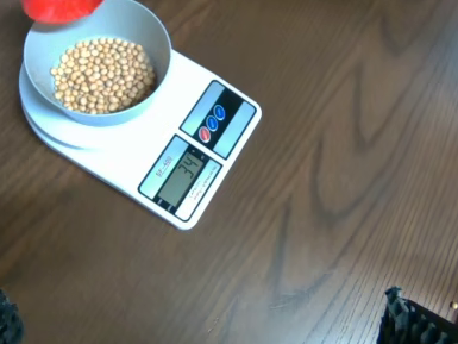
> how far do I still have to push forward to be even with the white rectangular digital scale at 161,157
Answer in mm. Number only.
265
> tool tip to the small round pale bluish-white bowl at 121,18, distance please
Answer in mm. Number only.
324
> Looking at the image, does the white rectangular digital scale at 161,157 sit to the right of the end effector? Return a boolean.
False
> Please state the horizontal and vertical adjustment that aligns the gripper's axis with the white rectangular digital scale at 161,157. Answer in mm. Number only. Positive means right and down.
-39, 65
